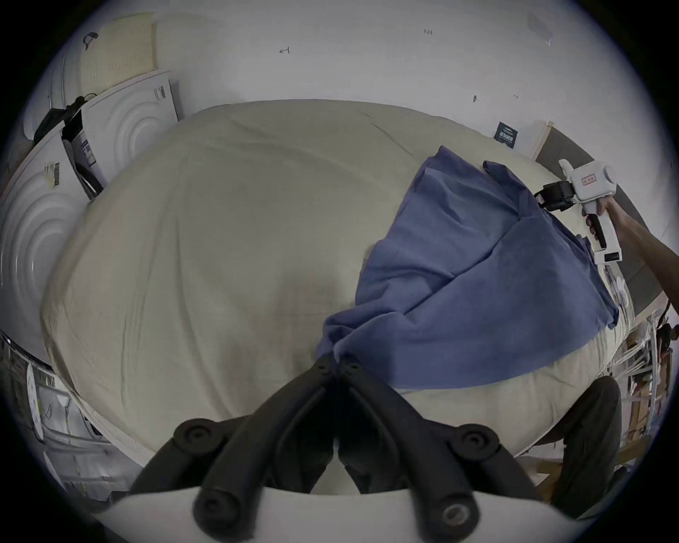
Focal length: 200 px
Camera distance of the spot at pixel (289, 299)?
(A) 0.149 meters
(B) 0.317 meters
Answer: A
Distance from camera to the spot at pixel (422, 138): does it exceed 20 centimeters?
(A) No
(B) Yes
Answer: B
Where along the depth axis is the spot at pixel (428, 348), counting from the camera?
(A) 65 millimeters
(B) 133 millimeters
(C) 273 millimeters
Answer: B
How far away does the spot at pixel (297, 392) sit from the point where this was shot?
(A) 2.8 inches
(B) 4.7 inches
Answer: A
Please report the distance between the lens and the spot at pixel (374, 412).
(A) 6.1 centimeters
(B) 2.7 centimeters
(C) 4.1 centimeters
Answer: A
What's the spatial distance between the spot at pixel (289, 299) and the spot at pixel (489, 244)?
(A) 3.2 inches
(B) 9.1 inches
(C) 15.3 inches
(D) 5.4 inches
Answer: B
